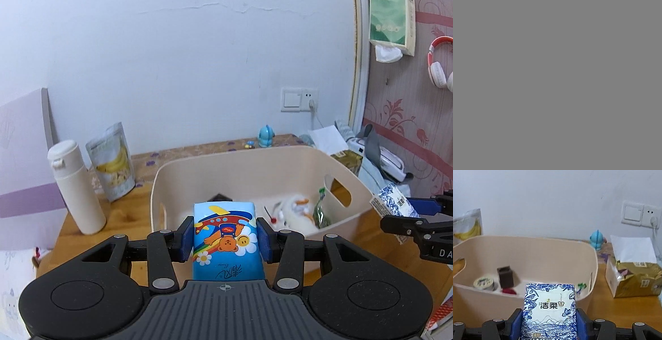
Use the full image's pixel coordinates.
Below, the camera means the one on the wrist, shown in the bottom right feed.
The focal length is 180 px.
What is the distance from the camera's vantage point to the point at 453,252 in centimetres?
35.0

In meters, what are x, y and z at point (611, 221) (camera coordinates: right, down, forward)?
(0.218, -0.139, 0.696)

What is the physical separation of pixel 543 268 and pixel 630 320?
228 mm

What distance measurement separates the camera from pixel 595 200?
671 mm

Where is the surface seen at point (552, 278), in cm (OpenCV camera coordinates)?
(-1.1, 5.4, 42.1)

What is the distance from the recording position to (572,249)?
1.269 ft

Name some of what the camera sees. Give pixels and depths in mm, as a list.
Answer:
- blue-and-white floral tissue pack [550,314]: 127 mm
- blue toy [596,239]: 623 mm
- gold tissue box [635,280]: 374 mm

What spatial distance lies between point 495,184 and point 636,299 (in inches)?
26.34

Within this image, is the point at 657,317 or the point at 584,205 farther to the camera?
the point at 584,205

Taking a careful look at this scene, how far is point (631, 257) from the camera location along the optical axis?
427mm

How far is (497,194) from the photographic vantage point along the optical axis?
2.300ft

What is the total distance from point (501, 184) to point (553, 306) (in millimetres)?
682

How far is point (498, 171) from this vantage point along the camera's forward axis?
2.158ft

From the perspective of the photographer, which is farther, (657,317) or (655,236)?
(655,236)

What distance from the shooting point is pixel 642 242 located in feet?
1.475

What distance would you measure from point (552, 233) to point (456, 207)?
478 millimetres

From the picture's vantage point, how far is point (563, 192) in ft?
2.208

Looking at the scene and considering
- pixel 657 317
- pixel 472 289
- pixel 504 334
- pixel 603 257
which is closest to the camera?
pixel 504 334
